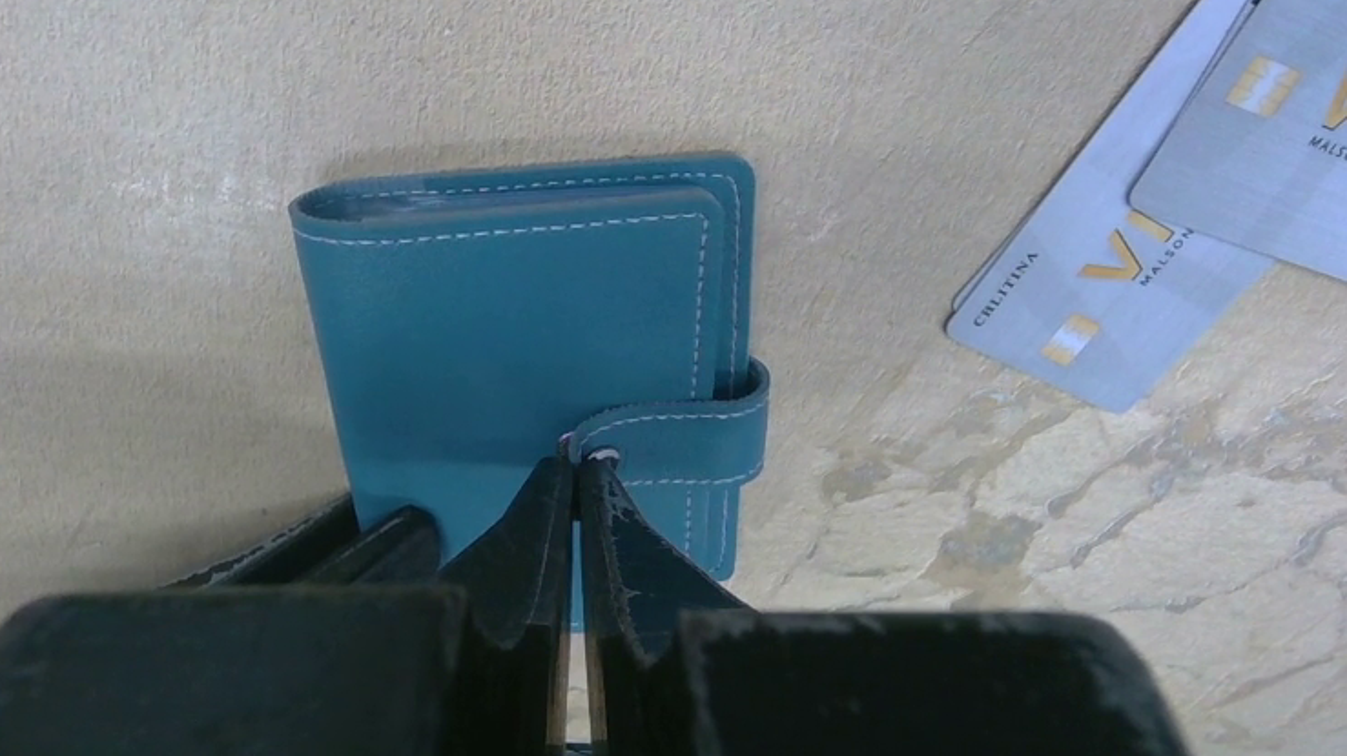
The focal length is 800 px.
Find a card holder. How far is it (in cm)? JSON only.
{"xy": [527, 296], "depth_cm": 13.8}
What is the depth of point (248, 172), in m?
0.137
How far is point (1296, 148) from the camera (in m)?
0.148
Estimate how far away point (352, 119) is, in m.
0.134
